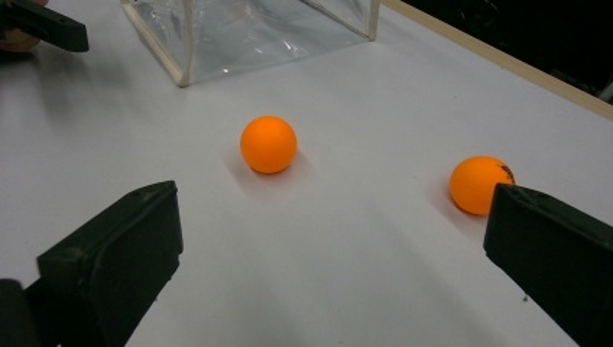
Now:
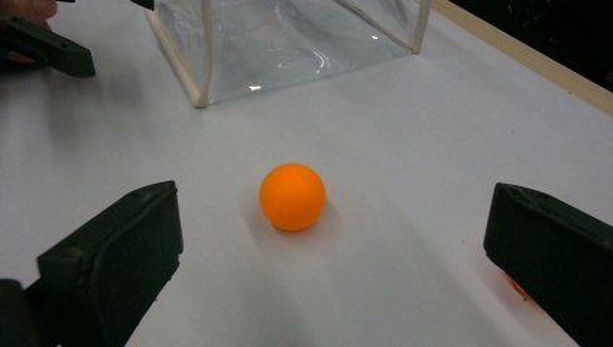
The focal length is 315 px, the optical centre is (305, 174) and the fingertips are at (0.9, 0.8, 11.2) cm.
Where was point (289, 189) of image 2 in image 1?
[266, 136]
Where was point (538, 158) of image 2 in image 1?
[477, 117]
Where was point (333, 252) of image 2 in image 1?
[305, 189]
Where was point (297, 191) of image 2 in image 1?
[273, 138]
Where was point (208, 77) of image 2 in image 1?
[189, 59]
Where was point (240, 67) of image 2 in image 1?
[217, 54]
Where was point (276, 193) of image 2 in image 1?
[255, 138]
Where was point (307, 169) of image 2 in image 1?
[281, 121]
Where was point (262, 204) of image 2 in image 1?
[242, 150]
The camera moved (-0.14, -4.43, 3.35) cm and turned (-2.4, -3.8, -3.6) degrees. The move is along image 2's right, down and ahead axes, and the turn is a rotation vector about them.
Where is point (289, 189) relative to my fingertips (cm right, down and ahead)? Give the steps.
In image 1: (266, 136)
Lens distortion: small
Without the rotation = (266, 136) rotated by (2.4, 3.8, 3.6) degrees = (290, 121)
Shift in y = 121 - 189 = -68 px
Pixels from centre = 121 - 174 = -53 px
Depth = (focal length * move down - pixels from centre * move ahead) / shift = (315 * (-4.43) - (-53) * 3.35) / (-68) = (-1395.45 - (-177.55)) / (-68) = -1217.9 / (-68) = 17.9 cm
Right of the camera = (x - centre x) * depth / focal length = (289 - 305) * 17.9 / 315 = -0.9 cm
Down from the camera = (y - centre y) * depth / focal length = (189 - 174) * 17.9 / 315 = 0.9 cm
Offset = (right, down, depth) - fingertips = (-0.9, 0.9, 17.9) - (0.9, 0.8, 11.2) = (-1.8, 0.1, 6.7) cm
Would the fingertips close on that exact spot? no
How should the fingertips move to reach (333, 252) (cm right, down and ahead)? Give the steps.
In image 1: (305, 189)
Lens distortion: small
Without the rotation = (305, 189) rotated by (2.4, 3.8, 3.6) degrees = (325, 176)
Shift in y = 176 - 252 = -76 px
Pixels from centre = 176 - 174 = 2 px
Depth = (focal length * move down - pixels from centre * move ahead) / shift = (315 * (-4.43) - 2 * 3.35) / (-76) = (-1395.45 - 6.7) / (-76) = -1402.15 / (-76) = 18.4 cm
Right of the camera = (x - centre x) * depth / focal length = (333 - 305) * 18.4 / 315 = 1.6 cm
Down from the camera = (y - centre y) * depth / focal length = (252 - 174) * 18.4 / 315 = 4.6 cm
Offset = (right, down, depth) - fingertips = (1.6, 4.6, 18.4) - (0.9, 0.8, 11.2) = (0.7, 3.8, 7.2) cm
Would the fingertips close on that exact spot? no
